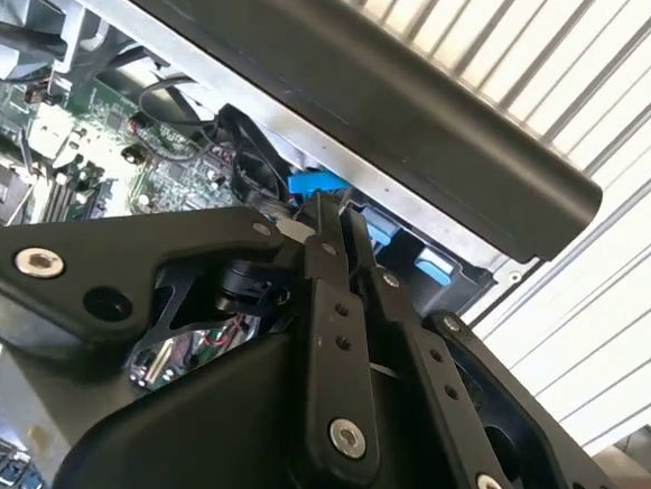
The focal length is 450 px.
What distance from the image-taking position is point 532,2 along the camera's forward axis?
264 millimetres

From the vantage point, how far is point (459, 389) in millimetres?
88

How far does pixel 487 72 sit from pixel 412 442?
270mm

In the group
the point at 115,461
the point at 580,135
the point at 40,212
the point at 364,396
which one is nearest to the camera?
the point at 115,461

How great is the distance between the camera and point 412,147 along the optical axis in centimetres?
15.7

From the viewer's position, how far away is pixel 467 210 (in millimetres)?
164

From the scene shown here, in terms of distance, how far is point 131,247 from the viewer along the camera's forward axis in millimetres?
83

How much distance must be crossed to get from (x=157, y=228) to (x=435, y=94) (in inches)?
4.18

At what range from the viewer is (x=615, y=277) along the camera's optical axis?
34.4 centimetres

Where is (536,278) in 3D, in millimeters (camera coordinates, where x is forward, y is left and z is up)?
(357, -169, -27)

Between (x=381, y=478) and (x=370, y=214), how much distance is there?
12.7cm

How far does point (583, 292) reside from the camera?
355 mm

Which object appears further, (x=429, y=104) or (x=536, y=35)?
(x=536, y=35)

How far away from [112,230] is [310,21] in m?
0.101

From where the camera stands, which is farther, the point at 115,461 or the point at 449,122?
the point at 449,122

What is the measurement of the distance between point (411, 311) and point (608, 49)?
0.849 feet

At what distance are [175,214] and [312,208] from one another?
5.7 centimetres

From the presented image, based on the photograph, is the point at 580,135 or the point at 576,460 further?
the point at 580,135

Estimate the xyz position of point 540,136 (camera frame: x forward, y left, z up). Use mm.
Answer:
(304, -148, 74)

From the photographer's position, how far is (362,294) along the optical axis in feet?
0.415

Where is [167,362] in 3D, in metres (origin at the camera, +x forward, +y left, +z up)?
(0.433, 0.155, -0.116)

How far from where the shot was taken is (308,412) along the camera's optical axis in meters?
0.067

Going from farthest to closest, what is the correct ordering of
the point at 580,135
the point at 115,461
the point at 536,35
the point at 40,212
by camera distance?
the point at 40,212
the point at 580,135
the point at 536,35
the point at 115,461
